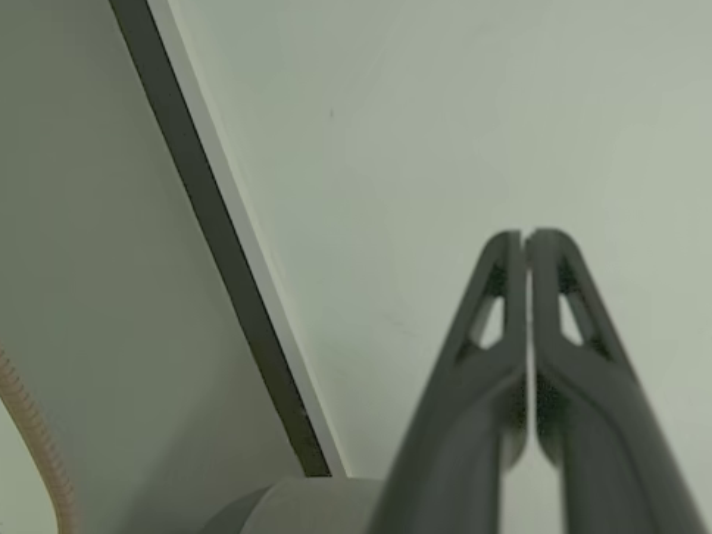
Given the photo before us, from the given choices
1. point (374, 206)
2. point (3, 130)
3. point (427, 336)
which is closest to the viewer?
point (3, 130)

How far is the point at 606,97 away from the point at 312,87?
31.0 centimetres

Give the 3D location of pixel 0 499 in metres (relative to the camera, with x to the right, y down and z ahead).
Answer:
(-0.216, 0.143, 0.512)

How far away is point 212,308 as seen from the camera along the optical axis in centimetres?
94.3

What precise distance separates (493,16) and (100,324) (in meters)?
0.486

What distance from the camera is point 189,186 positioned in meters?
0.887

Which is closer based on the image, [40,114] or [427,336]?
[40,114]

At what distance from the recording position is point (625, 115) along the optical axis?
68.9cm

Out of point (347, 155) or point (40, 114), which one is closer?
point (40, 114)

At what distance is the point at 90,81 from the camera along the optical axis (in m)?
0.758

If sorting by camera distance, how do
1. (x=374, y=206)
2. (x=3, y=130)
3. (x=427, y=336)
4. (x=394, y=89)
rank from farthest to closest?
1. (x=427, y=336)
2. (x=374, y=206)
3. (x=394, y=89)
4. (x=3, y=130)

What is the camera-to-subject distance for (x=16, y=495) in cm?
50.8

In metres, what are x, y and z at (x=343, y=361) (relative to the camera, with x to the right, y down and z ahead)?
(-0.012, 0.123, 0.994)

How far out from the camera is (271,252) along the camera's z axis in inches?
36.29

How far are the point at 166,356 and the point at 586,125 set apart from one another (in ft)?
1.710

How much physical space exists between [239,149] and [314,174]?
88 mm

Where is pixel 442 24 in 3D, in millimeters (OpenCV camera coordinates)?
(84, -241, 693)

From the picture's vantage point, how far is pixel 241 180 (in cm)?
87.0

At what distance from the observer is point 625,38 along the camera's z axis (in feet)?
2.117

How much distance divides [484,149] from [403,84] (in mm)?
110

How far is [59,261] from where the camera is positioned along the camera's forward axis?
719 mm

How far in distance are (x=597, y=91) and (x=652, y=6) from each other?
0.100 m
